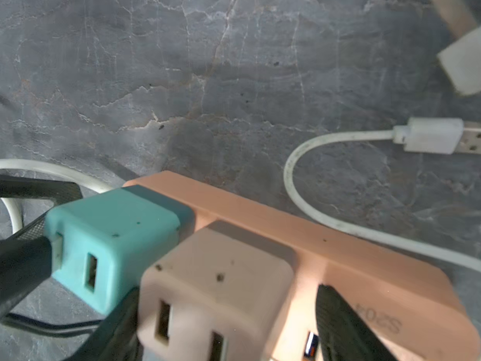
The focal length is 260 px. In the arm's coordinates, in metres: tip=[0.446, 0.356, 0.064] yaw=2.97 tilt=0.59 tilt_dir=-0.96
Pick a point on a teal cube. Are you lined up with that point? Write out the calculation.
Teal cube: pixel (115, 241)
Going straight down, the gripper lands at: (236, 298)
Offset right in the picture ≈ -0.036 m
Offset up in the picture ≈ 0.021 m
Picture right, in the arm's axes = (cos(yaw), sin(yaw)) = (cos(2.97), sin(2.97)) = (-0.985, 0.171)
Picture up, in the arm's axes = (-sin(yaw), cos(yaw)) = (-0.171, -0.985)
Move = offset right * picture right + offset up * picture up = -0.036 * (-0.985, 0.171) + 0.021 * (-0.171, -0.985) = (0.032, -0.027) m
Goal = tip + move = (0.446, 0.356) + (0.032, -0.027) = (0.478, 0.329) m
Distance to move = sqrt(0.032^2 + (-0.027)^2) = 0.042 m
Lined up (within 0.02 m)? 0.042 >= 0.02, so no
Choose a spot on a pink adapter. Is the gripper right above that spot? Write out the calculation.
Pink adapter: pixel (219, 281)
Going straight down, the gripper lands at: (236, 298)
Offset right in the picture ≈ 0.003 m
Offset up in the picture ≈ 0.015 m
Picture right, in the arm's axes = (cos(yaw), sin(yaw)) = (cos(2.97), sin(2.97)) = (-0.985, 0.171)
Picture up, in the arm's axes = (-sin(yaw), cos(yaw)) = (-0.171, -0.985)
Move = offset right * picture right + offset up * picture up = 0.003 * (-0.985, 0.171) + 0.015 * (-0.171, -0.985) = (-0.006, -0.014) m
Goal = tip + move = (0.446, 0.356) + (-0.006, -0.014) = (0.440, 0.342) m
Distance to move = sqrt((-0.006)^2 + (-0.014)^2) = 0.015 m
Lined up (within 0.02 m)? 0.015 < 0.02, so yes
